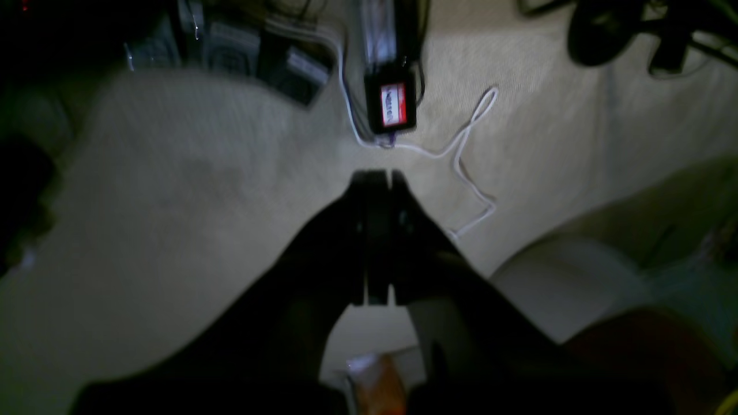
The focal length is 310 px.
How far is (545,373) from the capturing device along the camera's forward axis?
0.052 metres

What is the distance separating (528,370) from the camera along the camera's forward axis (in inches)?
2.05
